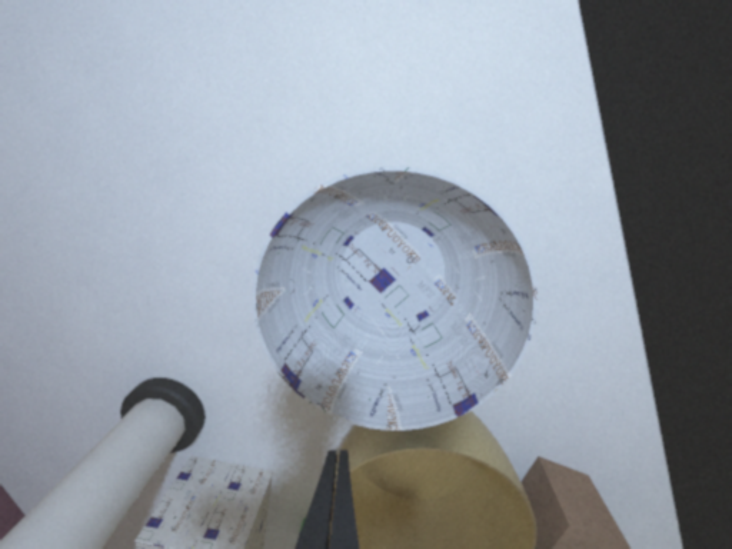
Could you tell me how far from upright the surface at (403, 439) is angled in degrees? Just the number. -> 2
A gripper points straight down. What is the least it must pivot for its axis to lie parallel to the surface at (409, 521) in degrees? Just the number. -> 16
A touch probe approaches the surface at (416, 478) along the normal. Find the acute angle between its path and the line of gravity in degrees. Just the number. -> 0
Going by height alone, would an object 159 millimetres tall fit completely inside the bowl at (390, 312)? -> no
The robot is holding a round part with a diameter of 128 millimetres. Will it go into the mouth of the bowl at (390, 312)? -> yes
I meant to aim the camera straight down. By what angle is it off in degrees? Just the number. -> 19
